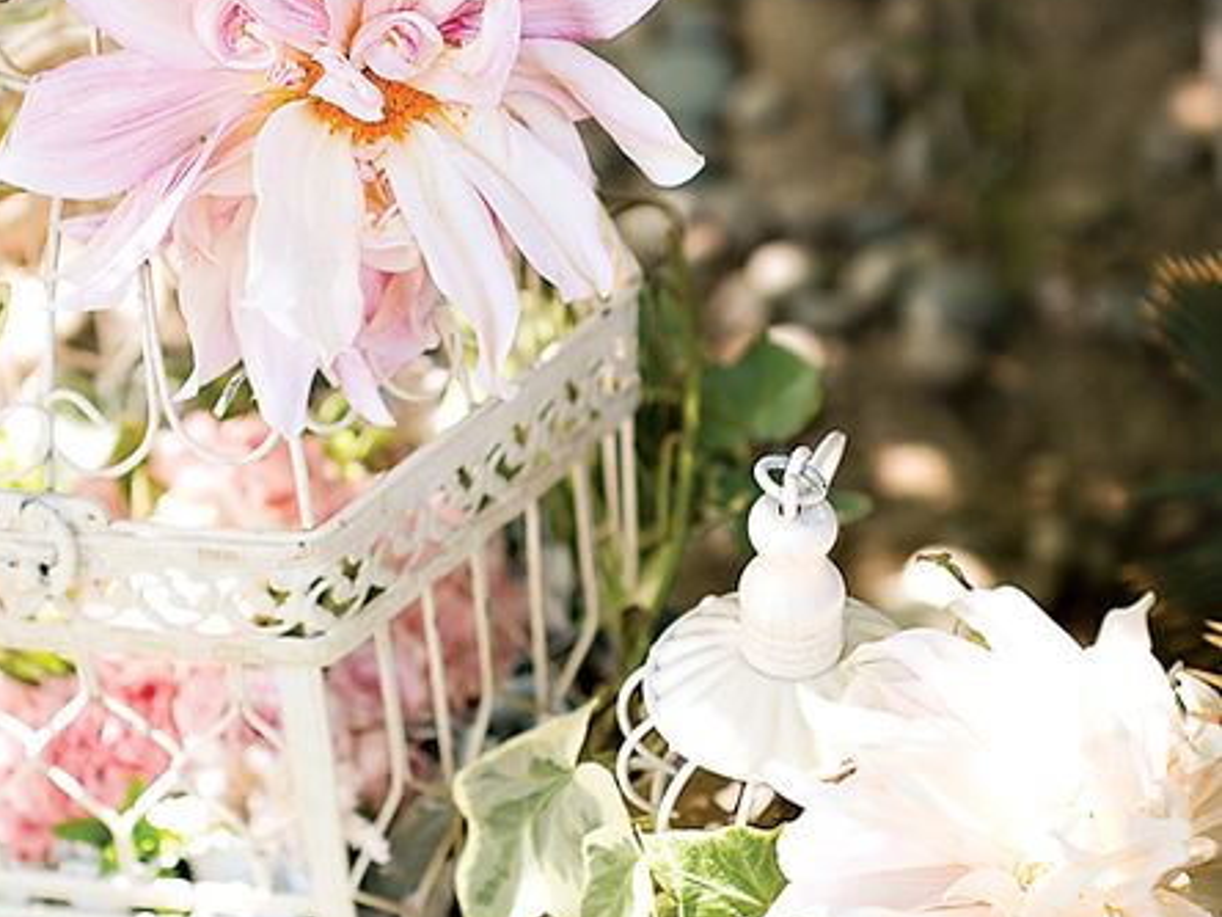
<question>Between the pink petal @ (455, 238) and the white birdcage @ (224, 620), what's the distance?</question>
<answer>Roughly 132 millimeters.</answer>
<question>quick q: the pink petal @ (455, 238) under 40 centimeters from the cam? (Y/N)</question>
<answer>N</answer>
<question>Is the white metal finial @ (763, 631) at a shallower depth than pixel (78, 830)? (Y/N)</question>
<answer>Y</answer>
